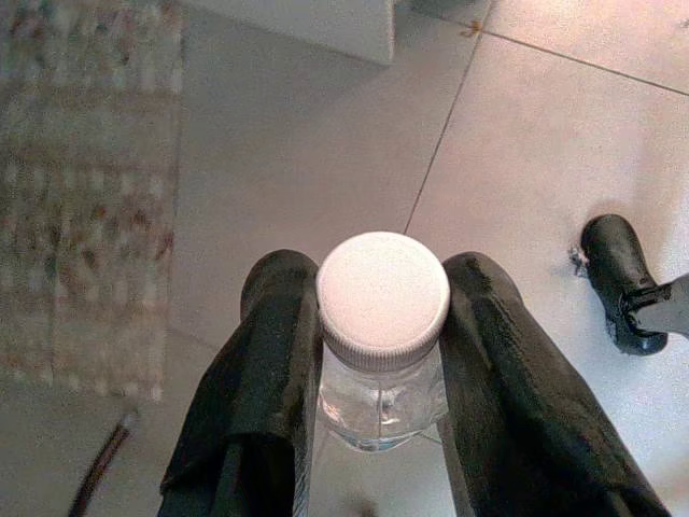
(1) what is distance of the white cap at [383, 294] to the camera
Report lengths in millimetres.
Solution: About 84 mm.
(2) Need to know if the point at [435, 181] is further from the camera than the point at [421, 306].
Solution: Yes.
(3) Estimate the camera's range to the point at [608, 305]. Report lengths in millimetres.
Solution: About 578 mm.
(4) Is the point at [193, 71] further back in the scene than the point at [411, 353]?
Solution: Yes.
